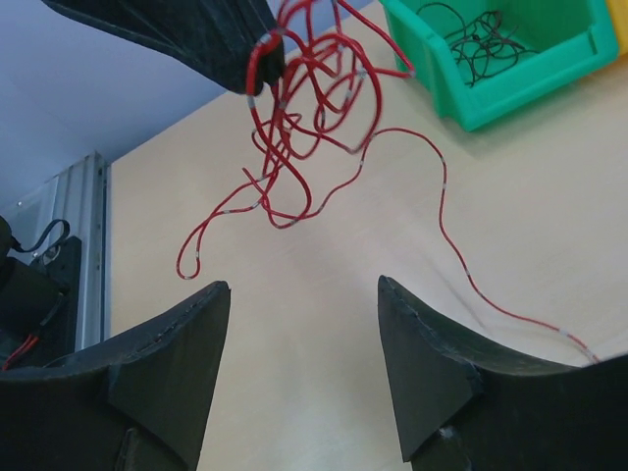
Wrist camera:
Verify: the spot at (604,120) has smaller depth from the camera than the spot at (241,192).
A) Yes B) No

A

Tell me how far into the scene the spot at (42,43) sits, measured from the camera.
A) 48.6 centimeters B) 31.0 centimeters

A

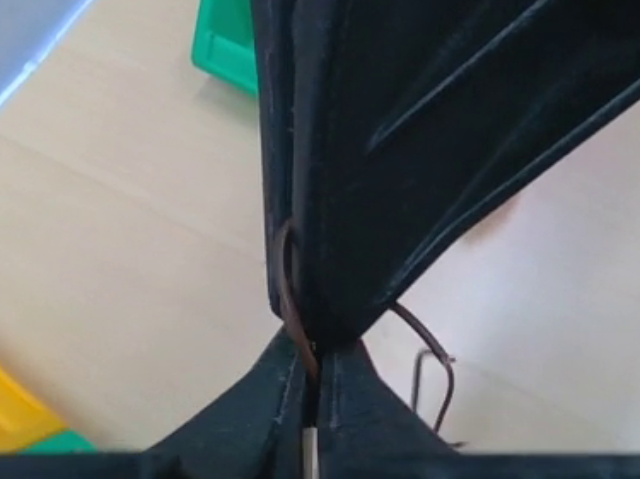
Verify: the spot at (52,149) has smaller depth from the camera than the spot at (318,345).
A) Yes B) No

B

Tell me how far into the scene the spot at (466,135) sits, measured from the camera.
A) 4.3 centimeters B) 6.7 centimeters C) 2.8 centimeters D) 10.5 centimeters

D

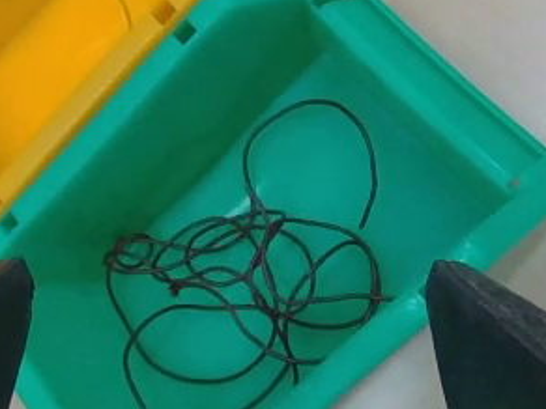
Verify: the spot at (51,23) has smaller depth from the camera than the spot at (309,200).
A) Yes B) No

B

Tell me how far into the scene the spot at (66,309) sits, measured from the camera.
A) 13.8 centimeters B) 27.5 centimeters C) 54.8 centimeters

B

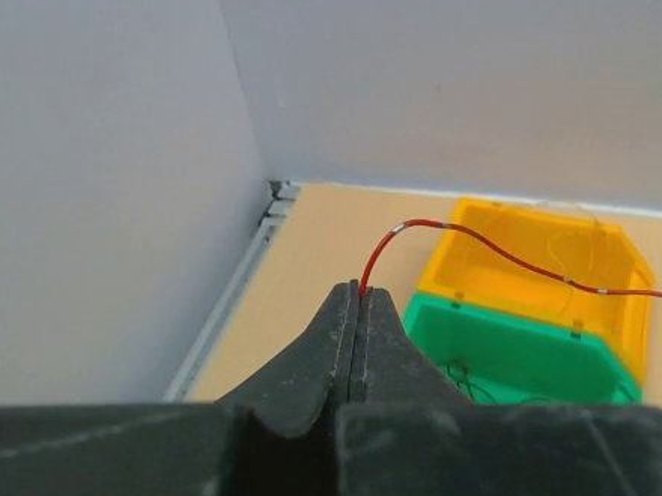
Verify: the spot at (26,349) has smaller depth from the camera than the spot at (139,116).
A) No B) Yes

B

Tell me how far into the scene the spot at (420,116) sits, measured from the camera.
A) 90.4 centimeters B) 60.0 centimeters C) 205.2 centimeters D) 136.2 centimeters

B

